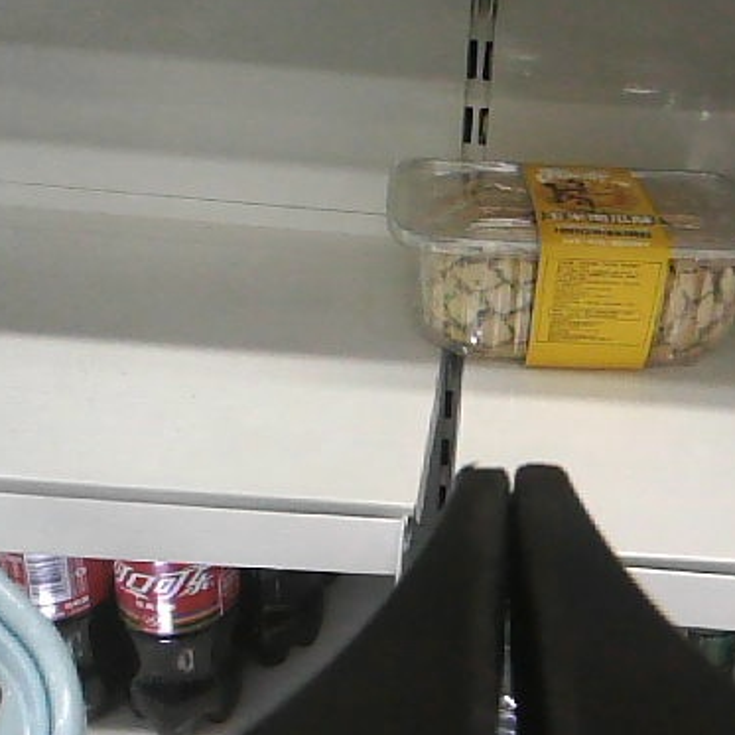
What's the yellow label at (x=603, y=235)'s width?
Close to 7.3 centimetres.
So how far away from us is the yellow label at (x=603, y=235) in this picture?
That's 54.5 centimetres.
